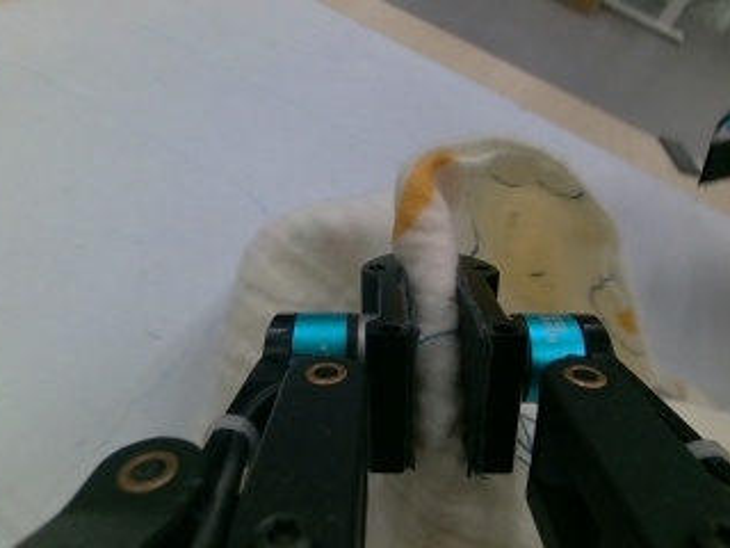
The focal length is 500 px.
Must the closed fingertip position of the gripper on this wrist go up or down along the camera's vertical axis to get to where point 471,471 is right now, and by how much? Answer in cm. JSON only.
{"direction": "down", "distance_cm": 2.7}

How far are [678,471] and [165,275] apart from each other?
0.547 feet

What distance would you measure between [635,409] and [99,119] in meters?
0.236

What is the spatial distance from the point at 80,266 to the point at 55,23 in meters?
0.163

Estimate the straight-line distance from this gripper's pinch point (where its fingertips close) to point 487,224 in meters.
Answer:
0.064

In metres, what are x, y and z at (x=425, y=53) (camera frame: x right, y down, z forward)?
(0.044, -0.159, 0.355)

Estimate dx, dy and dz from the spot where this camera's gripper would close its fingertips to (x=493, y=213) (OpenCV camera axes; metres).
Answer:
(0.031, -0.028, 0.051)

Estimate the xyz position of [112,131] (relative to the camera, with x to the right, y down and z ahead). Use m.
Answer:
(-0.110, -0.062, 0.218)

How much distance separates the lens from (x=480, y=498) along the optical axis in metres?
0.088

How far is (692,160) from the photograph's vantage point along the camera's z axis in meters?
0.383

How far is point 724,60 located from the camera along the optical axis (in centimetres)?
267.7

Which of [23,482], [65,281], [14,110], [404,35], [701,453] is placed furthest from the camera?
[404,35]

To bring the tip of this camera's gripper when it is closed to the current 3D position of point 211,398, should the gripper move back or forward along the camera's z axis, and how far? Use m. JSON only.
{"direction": "forward", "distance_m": 0.041}

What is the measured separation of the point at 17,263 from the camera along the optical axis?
16.8cm

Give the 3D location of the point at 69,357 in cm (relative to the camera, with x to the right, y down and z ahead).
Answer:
(-9.0, 2.5, 15.3)

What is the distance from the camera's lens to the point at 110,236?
18.4 cm

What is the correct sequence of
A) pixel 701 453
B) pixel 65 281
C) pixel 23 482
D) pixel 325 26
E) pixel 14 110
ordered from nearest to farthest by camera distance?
pixel 701 453
pixel 23 482
pixel 65 281
pixel 14 110
pixel 325 26

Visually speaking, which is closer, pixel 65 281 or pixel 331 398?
pixel 331 398

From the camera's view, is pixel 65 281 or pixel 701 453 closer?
pixel 701 453

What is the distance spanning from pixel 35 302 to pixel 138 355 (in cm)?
3.8

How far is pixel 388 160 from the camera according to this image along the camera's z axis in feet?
0.840

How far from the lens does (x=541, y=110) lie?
0.348 metres

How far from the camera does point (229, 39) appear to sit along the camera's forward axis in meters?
0.290

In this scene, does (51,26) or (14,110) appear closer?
(14,110)

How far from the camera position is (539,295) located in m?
0.175

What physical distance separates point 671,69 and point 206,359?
2880 millimetres

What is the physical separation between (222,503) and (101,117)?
0.712 ft
